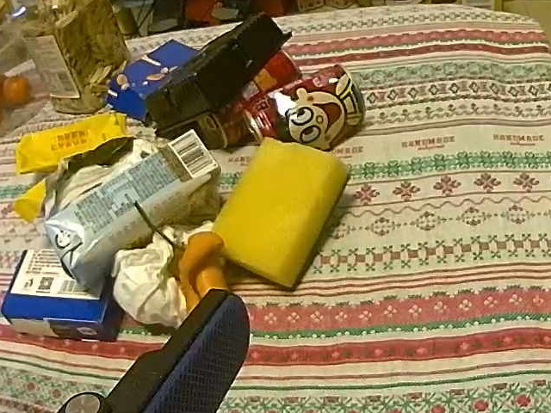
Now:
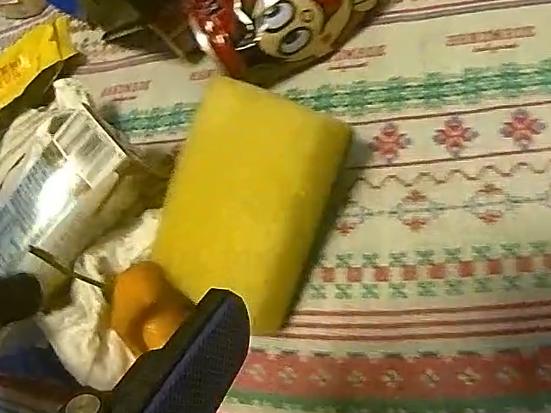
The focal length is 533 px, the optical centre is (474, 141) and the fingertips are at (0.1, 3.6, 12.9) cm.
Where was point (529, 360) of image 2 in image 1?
[453, 298]
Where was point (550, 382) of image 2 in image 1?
[468, 311]
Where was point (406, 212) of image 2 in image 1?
[376, 227]
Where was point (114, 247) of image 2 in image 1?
[181, 232]
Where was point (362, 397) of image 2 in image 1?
[344, 327]
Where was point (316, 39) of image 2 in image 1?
[322, 136]
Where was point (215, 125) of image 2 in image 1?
[267, 162]
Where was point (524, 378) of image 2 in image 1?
[451, 309]
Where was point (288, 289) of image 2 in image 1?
[300, 266]
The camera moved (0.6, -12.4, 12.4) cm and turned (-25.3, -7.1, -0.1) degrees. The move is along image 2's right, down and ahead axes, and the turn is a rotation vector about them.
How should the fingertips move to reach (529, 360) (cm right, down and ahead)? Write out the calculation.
In image 1: (453, 298)
Lens distortion: noticeable, but triangulation still works here
With the camera's turn undone = (453, 298) rotated by (25.3, 7.1, 0.1) degrees = (520, 57)
Disparity in y = 57 - 360 = -303 px
Pixels from centre = 57 - 141 = -84 px
Depth = (focal length * move down - pixels from centre * move ahead) / disparity = (533 * (-12.4) - (-84) * 12.4) / (-303) = (-6609.2 - (-1041.6)) / (-303) = -5567.6 / (-303) = 18.4 cm
Right of the camera: about 2.0 cm
Down from the camera: about 8.1 cm
Offset = (right, down, depth) - fingertips = (2.0, 8.1, 18.4) - (0.1, 3.6, 12.9) = (1.9, 4.5, 5.5) cm
Would closing now pinch that exact spot? no
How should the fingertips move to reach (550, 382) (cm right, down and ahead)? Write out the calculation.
In image 1: (468, 311)
Lens distortion: noticeable, but triangulation still works here
With the camera's turn undone = (468, 311) rotated by (25.3, 7.1, 0.1) degrees = (534, 70)
Disparity in y = 70 - 382 = -312 px
Pixels from centre = 70 - 141 = -71 px
Depth = (focal length * move down - pixels from centre * move ahead) / disparity = (533 * (-12.4) - (-71) * 12.4) / (-312) = (-6609.2 - (-880.4)) / (-312) = -5728.8 / (-312) = 18.4 cm
Right of the camera: about 2.9 cm
Down from the camera: about 9.0 cm
Offset = (right, down, depth) - fingertips = (2.9, 9.0, 18.4) - (0.1, 3.6, 12.9) = (2.8, 5.4, 5.5) cm
Would closing now pinch that exact spot? no
